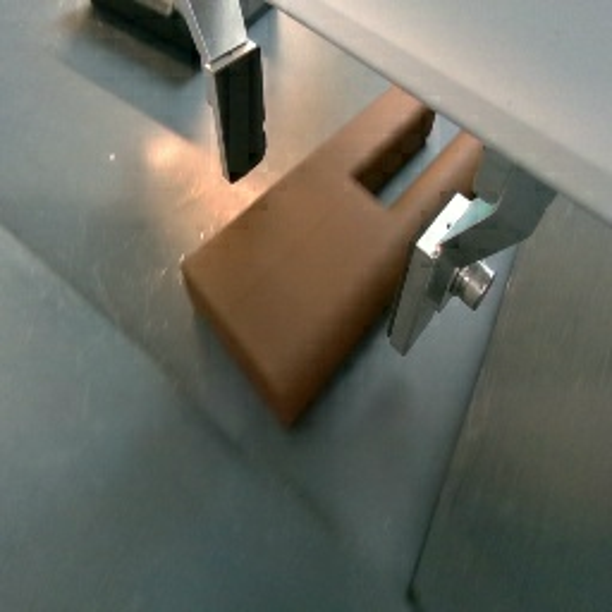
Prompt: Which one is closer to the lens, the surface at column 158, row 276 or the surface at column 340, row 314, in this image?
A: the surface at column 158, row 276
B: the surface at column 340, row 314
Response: B

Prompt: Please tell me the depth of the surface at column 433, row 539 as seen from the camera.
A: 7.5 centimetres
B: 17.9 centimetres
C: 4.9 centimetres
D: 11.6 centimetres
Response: D

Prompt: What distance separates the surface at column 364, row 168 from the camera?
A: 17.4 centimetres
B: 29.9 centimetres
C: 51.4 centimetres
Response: A

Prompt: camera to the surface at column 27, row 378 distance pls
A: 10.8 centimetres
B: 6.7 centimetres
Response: A

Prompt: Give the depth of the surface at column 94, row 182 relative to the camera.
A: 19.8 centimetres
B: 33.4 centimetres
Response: A

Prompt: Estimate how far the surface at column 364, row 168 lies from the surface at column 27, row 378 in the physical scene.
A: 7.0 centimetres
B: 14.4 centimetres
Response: B

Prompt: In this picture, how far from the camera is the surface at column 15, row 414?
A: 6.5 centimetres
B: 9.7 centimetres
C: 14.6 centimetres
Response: B

